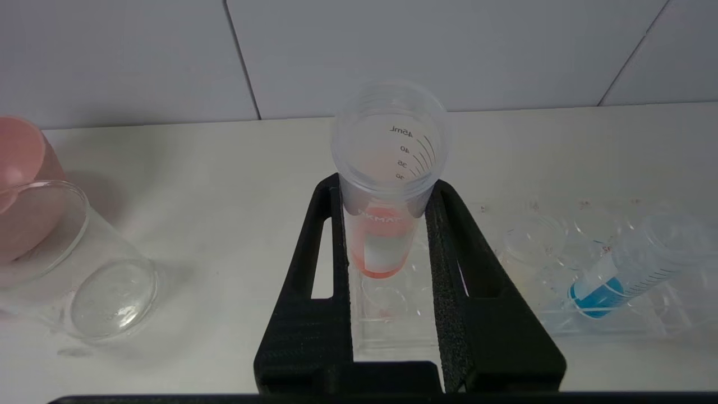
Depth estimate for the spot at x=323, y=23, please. 332 millimetres
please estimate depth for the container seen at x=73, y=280 221 millimetres
